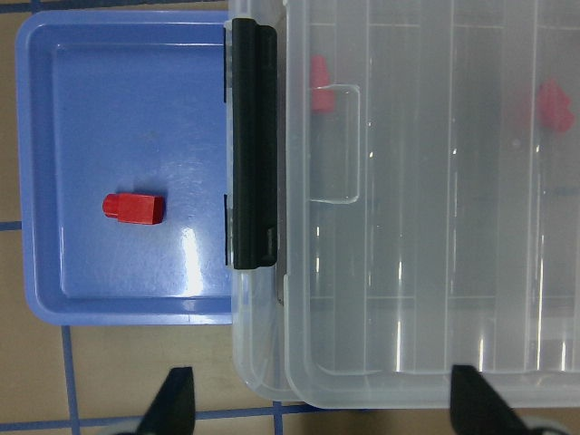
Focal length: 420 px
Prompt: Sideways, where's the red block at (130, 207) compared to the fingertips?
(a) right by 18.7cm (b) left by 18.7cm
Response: b

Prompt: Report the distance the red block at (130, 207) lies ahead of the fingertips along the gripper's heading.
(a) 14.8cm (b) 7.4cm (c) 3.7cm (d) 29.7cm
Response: d

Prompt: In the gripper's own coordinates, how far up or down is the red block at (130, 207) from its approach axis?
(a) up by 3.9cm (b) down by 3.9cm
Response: a

